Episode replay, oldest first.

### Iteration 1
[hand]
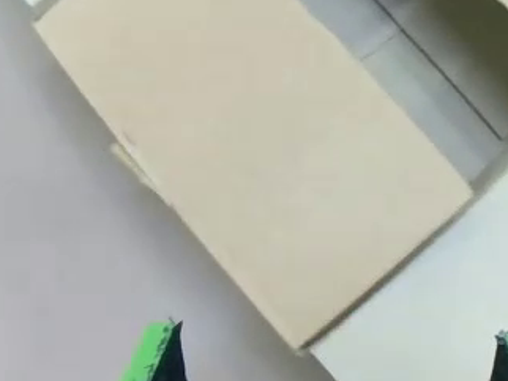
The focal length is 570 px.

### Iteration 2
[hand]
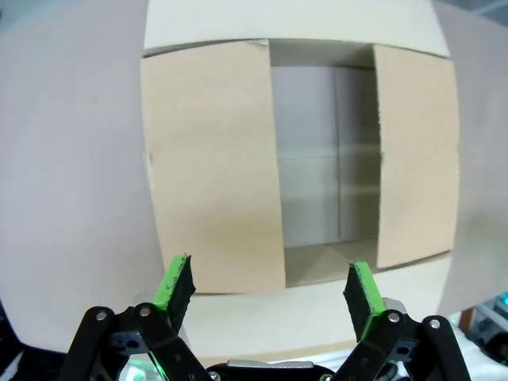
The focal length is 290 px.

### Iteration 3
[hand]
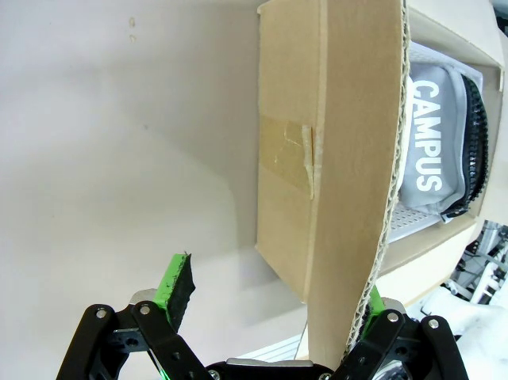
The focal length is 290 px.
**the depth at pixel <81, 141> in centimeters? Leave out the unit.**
20.6

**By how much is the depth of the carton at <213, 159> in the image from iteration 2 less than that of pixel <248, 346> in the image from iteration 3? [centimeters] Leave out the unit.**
11.6

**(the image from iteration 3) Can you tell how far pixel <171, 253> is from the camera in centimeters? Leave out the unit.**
27.7

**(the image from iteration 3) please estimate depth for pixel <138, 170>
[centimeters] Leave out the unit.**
23.6

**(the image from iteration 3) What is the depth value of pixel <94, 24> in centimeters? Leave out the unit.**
17.6

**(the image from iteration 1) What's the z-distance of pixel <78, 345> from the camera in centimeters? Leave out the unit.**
37.9

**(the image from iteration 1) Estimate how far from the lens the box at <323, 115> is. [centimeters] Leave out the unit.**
30.5

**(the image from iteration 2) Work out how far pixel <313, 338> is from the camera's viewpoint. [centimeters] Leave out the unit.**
31.8

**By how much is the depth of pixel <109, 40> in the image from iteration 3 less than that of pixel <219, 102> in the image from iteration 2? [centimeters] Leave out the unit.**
7.1

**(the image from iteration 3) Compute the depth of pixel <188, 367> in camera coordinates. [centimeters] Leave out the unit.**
7.0

